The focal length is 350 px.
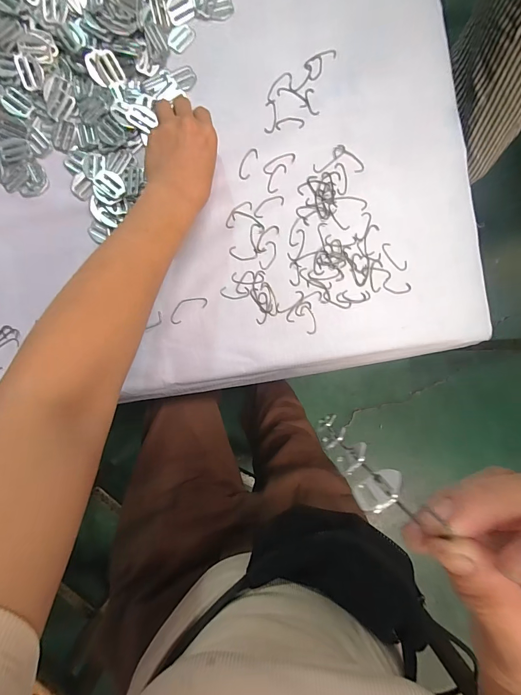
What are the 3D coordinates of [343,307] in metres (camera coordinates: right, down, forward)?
(0.096, -0.046, 0.401)

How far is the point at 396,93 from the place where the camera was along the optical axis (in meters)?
0.40

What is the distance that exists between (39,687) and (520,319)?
1.58 m

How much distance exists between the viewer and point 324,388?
1.21 metres

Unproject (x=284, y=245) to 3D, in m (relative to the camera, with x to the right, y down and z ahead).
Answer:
(0.028, -0.118, 0.398)

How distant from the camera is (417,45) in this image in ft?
1.34

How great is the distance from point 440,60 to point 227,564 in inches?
25.12

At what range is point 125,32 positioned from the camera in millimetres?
373

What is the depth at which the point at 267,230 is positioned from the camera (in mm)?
397

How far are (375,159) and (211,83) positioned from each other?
20.7 centimetres

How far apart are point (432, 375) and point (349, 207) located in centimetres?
97.9

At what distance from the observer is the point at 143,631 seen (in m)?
0.39

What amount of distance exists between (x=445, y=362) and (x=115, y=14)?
1215mm

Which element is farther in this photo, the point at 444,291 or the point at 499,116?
the point at 499,116

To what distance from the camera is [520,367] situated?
112.9 centimetres

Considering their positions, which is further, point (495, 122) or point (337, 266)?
point (495, 122)

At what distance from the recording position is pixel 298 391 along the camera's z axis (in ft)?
3.96

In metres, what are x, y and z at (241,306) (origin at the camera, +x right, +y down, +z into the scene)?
(-0.022, -0.047, 0.393)

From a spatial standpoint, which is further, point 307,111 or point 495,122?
point 495,122

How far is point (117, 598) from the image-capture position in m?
0.41

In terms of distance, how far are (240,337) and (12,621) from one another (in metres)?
0.29

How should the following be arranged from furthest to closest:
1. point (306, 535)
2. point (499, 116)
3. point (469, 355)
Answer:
1. point (469, 355)
2. point (499, 116)
3. point (306, 535)

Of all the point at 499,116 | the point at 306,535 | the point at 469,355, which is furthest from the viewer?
the point at 469,355
